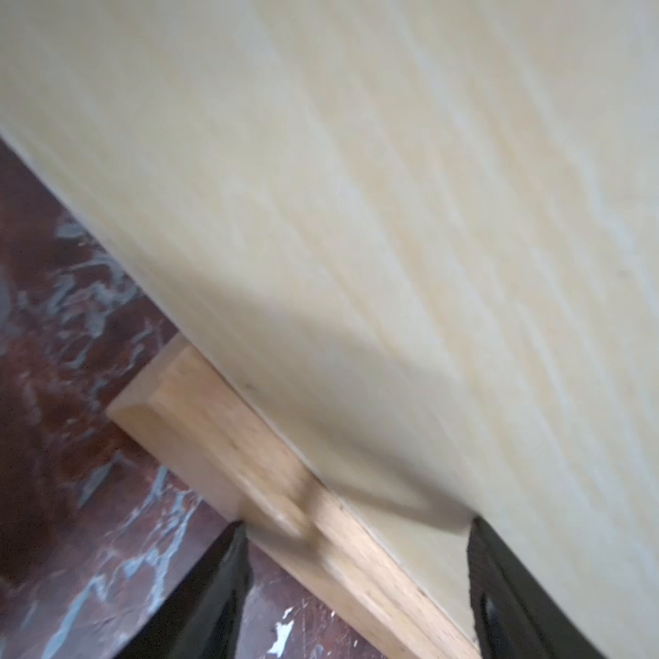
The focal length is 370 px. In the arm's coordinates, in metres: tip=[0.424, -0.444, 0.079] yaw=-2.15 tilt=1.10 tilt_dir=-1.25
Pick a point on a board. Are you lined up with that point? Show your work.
Board: at (508, 236)
Going straight down, the gripper lands at: (322, 530)
Gap right in the image ~ -0.035 m (measured parallel to the ground, though from here the point appears right of the landing spot)
Gap up in the image ~ 0.045 m
Image right, in the arm's axes = (cos(yaw), sin(yaw)) = (cos(-2.15), sin(-2.15)) = (-0.547, -0.837)
Image up, in the arm's axes = (-sin(yaw), cos(yaw)) = (0.837, -0.547)
Move = gap right * image right + gap up * image up = -0.035 * (-0.547, -0.837) + 0.045 * (0.837, -0.547) = (0.057, 0.005) m
Goal = tip + move = (0.424, -0.444) + (0.057, 0.005) = (0.481, -0.439) m
Distance to move = sqrt(0.057**2 + 0.005**2) = 0.057 m
Lined up (within 0.02 m)? 0.057 >= 0.02, so no
